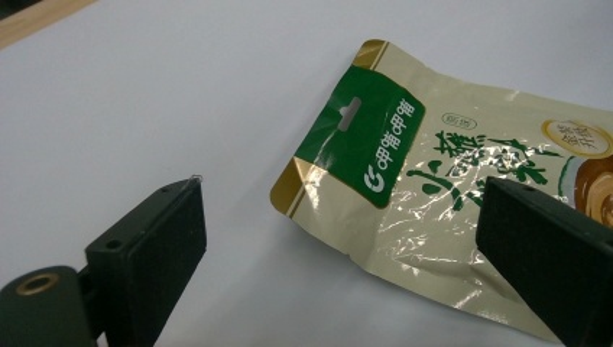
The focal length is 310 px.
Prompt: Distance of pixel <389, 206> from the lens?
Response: 144 mm.

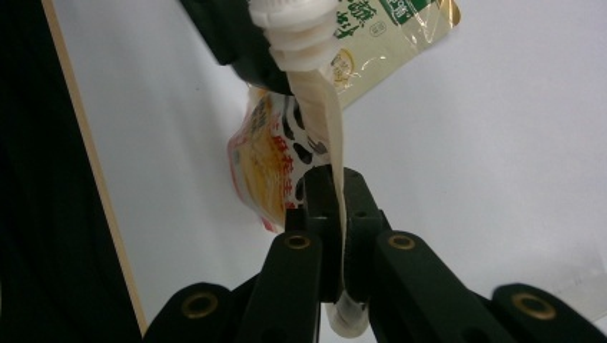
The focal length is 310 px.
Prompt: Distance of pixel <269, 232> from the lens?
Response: 217 mm.

